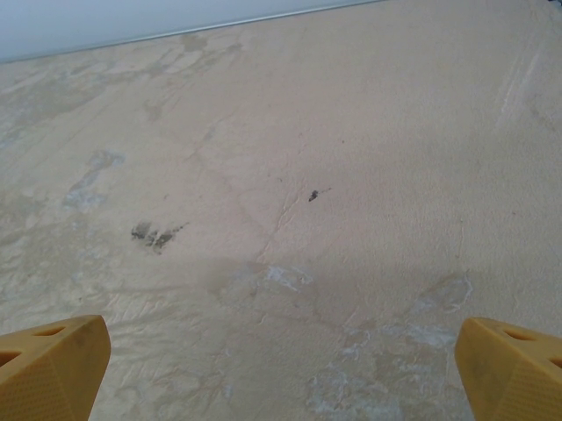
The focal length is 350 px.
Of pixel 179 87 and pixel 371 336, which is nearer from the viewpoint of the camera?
pixel 371 336

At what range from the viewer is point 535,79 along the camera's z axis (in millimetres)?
242

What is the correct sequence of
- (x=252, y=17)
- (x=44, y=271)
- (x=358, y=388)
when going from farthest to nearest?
(x=252, y=17)
(x=44, y=271)
(x=358, y=388)

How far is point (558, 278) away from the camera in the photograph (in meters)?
0.156

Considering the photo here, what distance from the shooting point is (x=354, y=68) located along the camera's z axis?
0.285 meters

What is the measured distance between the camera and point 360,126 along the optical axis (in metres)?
0.240

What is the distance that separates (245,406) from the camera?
144 millimetres

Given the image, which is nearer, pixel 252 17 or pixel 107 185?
pixel 107 185

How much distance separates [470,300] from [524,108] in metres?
0.149

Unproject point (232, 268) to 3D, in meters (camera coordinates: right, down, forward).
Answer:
(-0.025, 0.032, 0.186)

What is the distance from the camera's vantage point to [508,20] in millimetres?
295

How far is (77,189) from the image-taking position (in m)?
0.245

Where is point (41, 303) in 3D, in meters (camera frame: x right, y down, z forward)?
(-0.132, 0.053, 0.191)

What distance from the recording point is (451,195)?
0.193m

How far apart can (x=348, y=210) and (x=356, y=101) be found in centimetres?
10.3

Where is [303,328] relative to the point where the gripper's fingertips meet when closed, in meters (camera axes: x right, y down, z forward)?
(0.011, 0.022, 0.066)

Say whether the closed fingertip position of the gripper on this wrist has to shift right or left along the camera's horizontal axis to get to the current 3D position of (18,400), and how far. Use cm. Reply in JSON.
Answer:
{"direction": "left", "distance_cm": 5.0}

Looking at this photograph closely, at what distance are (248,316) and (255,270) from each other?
0.025 metres

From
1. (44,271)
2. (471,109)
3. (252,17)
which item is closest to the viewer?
(44,271)

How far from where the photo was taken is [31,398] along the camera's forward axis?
2.70 inches

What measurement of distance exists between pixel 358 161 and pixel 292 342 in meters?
0.119

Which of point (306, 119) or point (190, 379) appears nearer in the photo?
point (190, 379)

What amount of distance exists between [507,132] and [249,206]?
0.169 meters

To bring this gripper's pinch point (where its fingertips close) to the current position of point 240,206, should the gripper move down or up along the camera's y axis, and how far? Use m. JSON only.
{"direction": "up", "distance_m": 0.035}

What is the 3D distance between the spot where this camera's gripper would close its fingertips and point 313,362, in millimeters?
67

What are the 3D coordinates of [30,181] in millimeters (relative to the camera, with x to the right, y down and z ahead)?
(-188, -20, 259)

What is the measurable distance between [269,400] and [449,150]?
17.5cm
